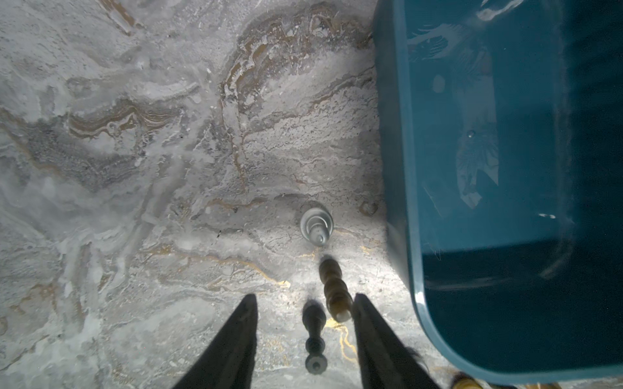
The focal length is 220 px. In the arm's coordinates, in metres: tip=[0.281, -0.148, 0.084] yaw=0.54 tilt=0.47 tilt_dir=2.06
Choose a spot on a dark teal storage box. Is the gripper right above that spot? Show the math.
Dark teal storage box: pixel (500, 83)
Spot straight below the gripper: (305, 254)
Offset right in the picture ≈ 0.146 m
Offset up in the picture ≈ 0.120 m
Picture right, in the arm's axes = (cos(yaw), sin(yaw)) = (cos(0.54), sin(0.54)) = (0.858, 0.514)
Picture up, in the arm's axes = (-sin(yaw), cos(yaw)) = (-0.514, 0.858)
Move = offset right * picture right + offset up * picture up = 0.146 * (0.858, 0.514) + 0.120 * (-0.514, 0.858) = (0.064, 0.178) m
Target = tip + move = (0.281, -0.148) + (0.064, 0.178) = (0.345, 0.030) m
Length of the move = sqrt(0.064^2 + 0.178^2) = 0.189 m
Lined up (within 0.02 m)? 0.189 >= 0.02, so no
